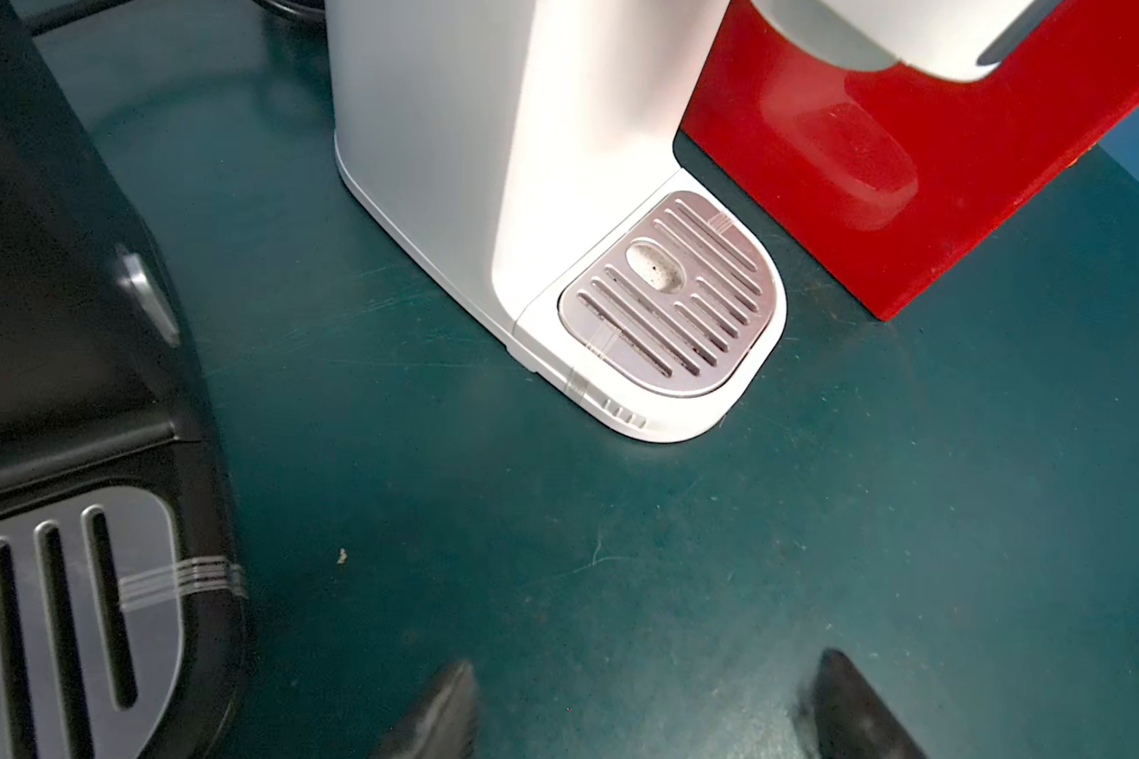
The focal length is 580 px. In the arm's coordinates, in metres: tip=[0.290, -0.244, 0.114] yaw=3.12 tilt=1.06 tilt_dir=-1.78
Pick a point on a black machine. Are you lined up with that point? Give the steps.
Black machine: at (34, 580)
Going straight down, the gripper lands at: (540, 659)
Error right in the image ~ -0.124 m
Error up in the image ~ 0.013 m
Image right, in the arm's axes = (cos(yaw), sin(yaw)) = (cos(3.12), sin(3.12)) = (-1.000, 0.022)
Image up, in the arm's axes = (-sin(yaw), cos(yaw)) = (-0.022, -1.000)
Move = error right * image right + error up * image up = -0.124 * (-1.000, 0.022) + 0.013 * (-0.022, -1.000) = (0.124, -0.016) m
Target = tip + move = (0.290, -0.244) + (0.124, -0.016) = (0.414, -0.260) m
Length of the move = sqrt(0.124**2 + (-0.016)**2) = 0.125 m
Lined up (within 0.02 m)? 0.125 >= 0.02, so no
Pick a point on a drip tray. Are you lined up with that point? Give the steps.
Drip tray: at (667, 306)
Going straight down, the gripper lands at: (540, 659)
Error right in the image ~ 0.036 m
Error up in the image ~ 0.112 m
Image right, in the arm's axes = (cos(yaw), sin(yaw)) = (cos(3.12), sin(3.12)) = (-1.000, 0.022)
Image up, in the arm's axes = (-sin(yaw), cos(yaw)) = (-0.022, -1.000)
Move = error right * image right + error up * image up = 0.036 * (-1.000, 0.022) + 0.112 * (-0.022, -1.000) = (-0.038, -0.111) m
Target = tip + move = (0.290, -0.244) + (-0.038, -0.111) = (0.252, -0.355) m
Length of the move = sqrt((-0.038)**2 + (-0.111)**2) = 0.117 m
Lined up (within 0.02 m)? 0.117 >= 0.02, so no
